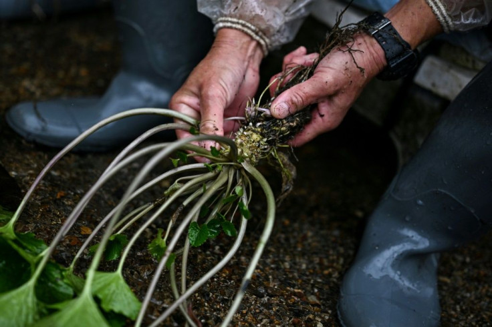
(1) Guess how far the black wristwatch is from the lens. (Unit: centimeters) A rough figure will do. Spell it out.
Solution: Sixty-nine centimetres
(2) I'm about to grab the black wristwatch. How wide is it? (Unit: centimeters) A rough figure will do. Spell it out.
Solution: Four centimetres
